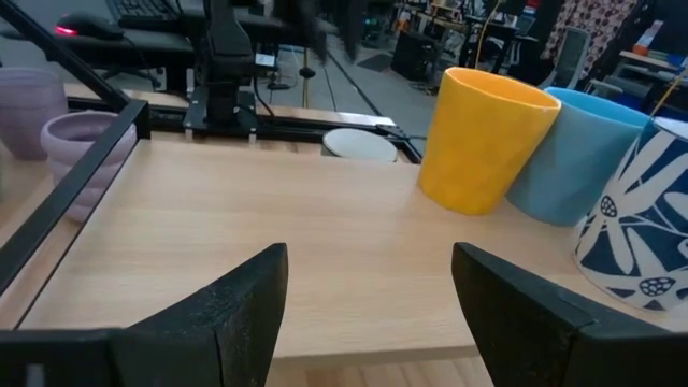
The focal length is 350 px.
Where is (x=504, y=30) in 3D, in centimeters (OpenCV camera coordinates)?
(173.2, -174.6, 364.9)

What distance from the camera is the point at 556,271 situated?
0.250 m

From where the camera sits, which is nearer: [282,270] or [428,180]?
[282,270]

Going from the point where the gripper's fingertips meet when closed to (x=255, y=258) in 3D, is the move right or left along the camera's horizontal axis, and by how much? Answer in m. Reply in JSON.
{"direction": "left", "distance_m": 0.033}

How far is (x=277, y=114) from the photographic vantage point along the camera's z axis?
2.404 feet

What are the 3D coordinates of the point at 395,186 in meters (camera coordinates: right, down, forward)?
(0.047, -0.008, 0.306)

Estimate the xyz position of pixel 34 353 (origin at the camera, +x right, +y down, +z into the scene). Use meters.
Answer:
(-0.030, 0.016, 0.034)

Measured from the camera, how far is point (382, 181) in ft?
1.014

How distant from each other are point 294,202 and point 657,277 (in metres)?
0.237

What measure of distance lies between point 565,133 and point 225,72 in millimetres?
500

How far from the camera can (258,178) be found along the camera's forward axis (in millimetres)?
274

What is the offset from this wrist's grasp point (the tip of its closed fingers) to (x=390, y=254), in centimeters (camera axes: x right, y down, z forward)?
(2.3, 2.1, 12.3)

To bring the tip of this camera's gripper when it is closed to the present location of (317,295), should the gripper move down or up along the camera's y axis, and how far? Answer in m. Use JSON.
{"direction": "down", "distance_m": 0.037}

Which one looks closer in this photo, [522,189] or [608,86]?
[522,189]

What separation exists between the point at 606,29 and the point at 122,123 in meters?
4.880

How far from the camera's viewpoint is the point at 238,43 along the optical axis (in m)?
0.554

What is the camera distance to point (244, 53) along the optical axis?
560 mm

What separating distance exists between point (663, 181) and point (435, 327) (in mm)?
153

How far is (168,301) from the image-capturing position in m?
0.170

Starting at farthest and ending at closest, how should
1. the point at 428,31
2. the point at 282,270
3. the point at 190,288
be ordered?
1. the point at 428,31
2. the point at 190,288
3. the point at 282,270

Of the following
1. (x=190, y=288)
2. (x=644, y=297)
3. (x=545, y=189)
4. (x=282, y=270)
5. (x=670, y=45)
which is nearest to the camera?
(x=282, y=270)

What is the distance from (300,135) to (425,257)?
481 millimetres

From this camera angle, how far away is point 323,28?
0.349 m

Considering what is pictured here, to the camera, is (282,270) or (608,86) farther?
(608,86)

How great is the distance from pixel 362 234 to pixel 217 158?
137 millimetres

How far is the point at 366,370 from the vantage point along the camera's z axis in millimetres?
320

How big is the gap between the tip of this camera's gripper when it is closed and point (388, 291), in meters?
0.104
